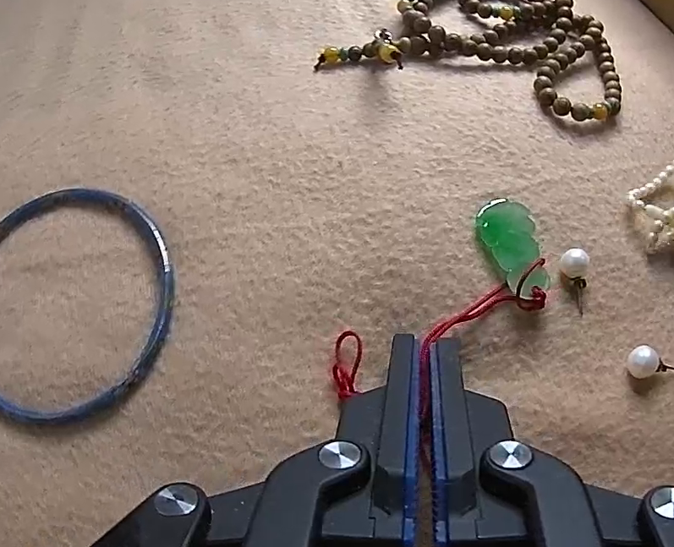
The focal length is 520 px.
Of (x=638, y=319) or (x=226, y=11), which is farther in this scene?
(x=226, y=11)

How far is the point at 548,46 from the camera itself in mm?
181

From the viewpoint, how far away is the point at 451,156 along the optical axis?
15.6cm

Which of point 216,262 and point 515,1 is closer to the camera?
point 216,262

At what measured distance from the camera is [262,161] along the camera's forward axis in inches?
6.07

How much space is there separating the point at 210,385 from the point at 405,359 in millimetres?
48

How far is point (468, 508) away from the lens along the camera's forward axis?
2.87 inches

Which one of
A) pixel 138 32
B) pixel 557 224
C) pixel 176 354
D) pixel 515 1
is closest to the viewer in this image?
pixel 176 354

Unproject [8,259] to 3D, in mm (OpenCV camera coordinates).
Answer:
(-100, -2, 135)

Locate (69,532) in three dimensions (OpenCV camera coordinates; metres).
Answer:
(-0.066, 0.063, 0.103)

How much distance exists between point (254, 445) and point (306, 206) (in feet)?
0.221

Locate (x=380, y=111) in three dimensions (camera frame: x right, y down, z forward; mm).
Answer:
(14, -53, 166)

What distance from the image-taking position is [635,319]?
13.1 centimetres

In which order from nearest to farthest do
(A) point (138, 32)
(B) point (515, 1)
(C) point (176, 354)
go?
(C) point (176, 354)
(A) point (138, 32)
(B) point (515, 1)

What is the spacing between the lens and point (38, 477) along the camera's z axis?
0.108m

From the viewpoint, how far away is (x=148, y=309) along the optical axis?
0.130 m

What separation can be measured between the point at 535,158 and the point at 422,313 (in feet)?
0.223

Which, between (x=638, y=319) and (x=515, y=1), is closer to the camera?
(x=638, y=319)

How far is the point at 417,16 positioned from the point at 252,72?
0.214 feet

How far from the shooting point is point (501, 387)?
0.122m

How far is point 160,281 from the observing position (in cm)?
13.4

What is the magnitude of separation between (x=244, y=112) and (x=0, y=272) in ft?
0.309
